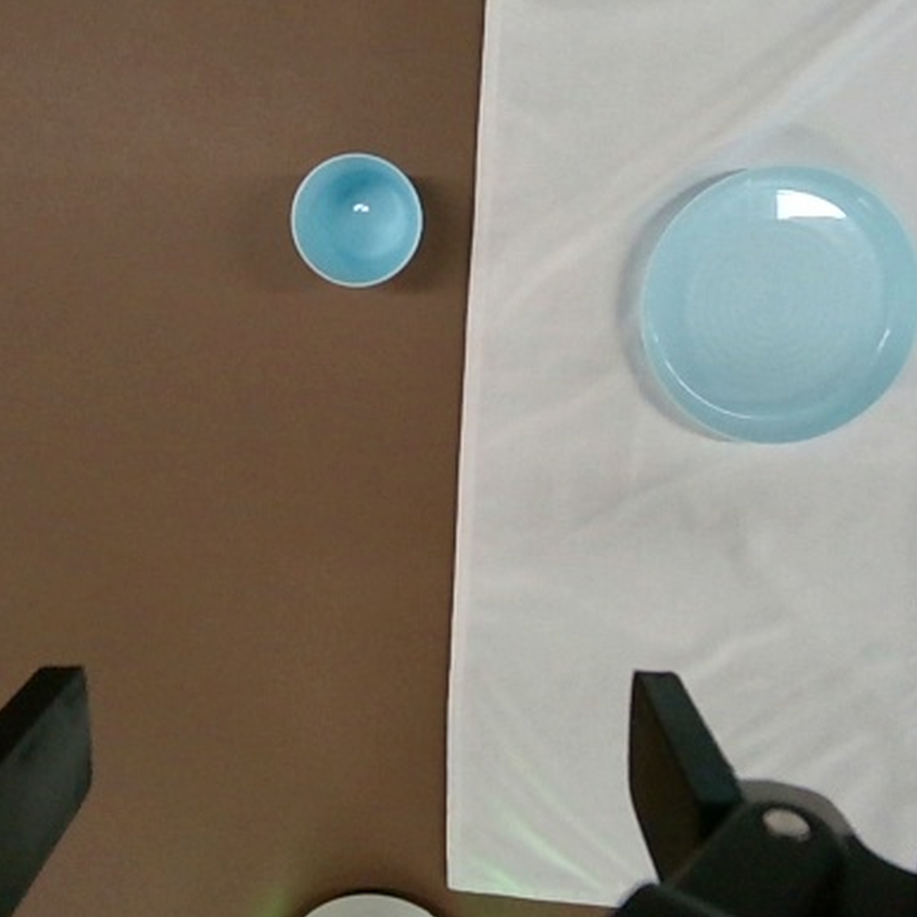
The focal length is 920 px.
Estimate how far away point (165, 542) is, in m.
0.664
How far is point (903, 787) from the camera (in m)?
0.676
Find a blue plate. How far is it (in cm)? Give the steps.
Location: (775, 305)
Endpoints: (775, 167), (775, 443)
Apparent size = 443 - 167 = 276 px
Real size ≈ 18.5 cm
Depth = focal length · real size / apparent size = 920 · 18.5 / 276 = 61.7 cm
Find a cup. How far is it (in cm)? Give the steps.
Location: (355, 219)
Endpoints: (310, 267), (402, 174)
Apparent size = √((402 - 310)² + (267 - 174)²) = 131 px
Real size ≈ 8.3 cm
Depth = focal length · real size / apparent size = 920 · 8.3 / 131 = 58.3 cm
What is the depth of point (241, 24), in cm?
60.3
